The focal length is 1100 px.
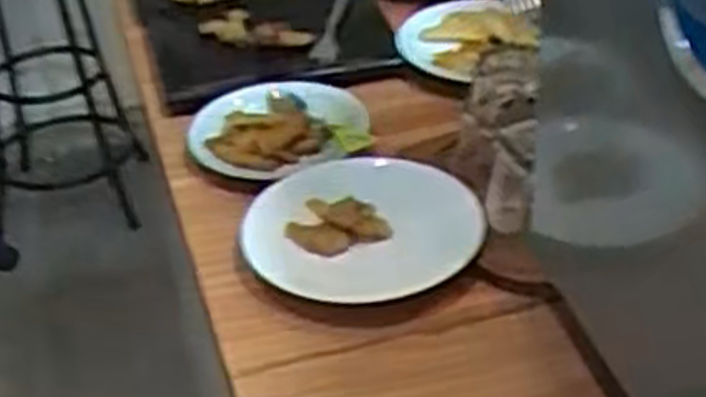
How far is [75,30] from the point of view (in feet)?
7.168

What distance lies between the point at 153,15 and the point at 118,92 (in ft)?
4.525

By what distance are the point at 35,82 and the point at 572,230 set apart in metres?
1.770

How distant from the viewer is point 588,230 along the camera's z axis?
0.743 metres

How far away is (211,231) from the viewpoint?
29.44 inches

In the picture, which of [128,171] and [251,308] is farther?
[128,171]

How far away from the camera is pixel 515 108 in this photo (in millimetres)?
749

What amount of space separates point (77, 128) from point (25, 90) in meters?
0.130

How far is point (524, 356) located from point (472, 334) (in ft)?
0.118

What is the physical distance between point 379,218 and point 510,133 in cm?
11.2

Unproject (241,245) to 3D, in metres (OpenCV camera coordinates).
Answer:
(-0.072, 0.030, 0.709)

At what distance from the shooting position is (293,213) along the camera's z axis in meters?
0.731

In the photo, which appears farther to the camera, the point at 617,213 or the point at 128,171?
the point at 128,171

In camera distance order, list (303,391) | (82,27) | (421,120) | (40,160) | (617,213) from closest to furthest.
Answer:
(303,391) → (617,213) → (421,120) → (82,27) → (40,160)

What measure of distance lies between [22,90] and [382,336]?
1.864 meters

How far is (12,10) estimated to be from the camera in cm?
215.1

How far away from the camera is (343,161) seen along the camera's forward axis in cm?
77.7

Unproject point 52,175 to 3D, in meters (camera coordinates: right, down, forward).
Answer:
(-0.643, -0.050, 2.367)

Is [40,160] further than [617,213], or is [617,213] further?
[40,160]

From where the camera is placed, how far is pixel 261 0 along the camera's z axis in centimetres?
99.2

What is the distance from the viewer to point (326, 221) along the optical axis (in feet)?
2.364

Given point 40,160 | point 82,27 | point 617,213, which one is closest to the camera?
point 617,213

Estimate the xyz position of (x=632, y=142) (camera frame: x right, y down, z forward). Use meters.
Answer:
(0.192, -0.039, 0.761)
